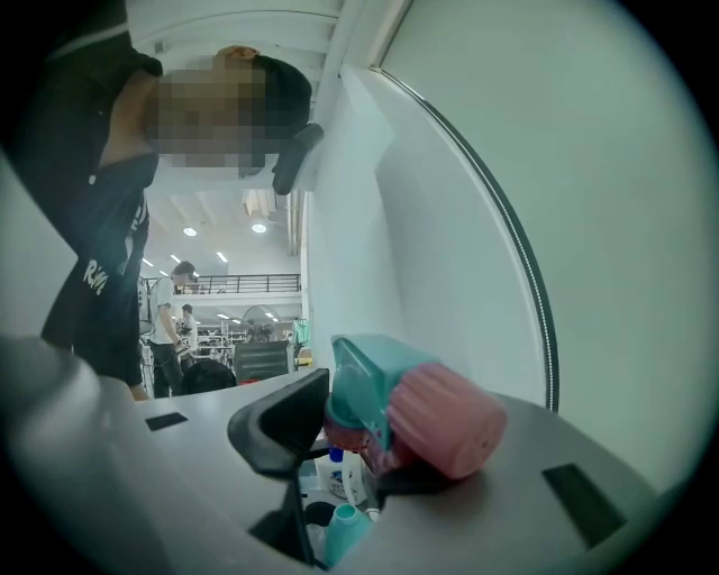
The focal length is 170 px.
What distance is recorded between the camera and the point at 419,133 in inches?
11.25

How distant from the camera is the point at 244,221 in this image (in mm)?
5113

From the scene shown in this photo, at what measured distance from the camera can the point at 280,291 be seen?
625.8 cm

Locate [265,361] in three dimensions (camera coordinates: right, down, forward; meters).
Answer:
(-0.811, 0.685, 1.323)

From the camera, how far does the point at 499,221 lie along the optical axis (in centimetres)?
24.9

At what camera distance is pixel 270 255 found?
6430 millimetres

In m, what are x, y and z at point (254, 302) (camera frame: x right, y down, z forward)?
(-3.889, 0.724, 5.837)

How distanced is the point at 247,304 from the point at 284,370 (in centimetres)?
562.0

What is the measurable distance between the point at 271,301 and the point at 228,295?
5.964 ft

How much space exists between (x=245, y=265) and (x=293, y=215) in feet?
9.641

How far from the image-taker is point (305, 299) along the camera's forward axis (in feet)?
19.709

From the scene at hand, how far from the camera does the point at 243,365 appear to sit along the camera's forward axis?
123.6 centimetres

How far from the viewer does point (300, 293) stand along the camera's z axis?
6.376m

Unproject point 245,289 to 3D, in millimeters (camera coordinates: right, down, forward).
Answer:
(-4381, 224, 5963)

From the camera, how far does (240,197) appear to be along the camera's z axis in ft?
13.746
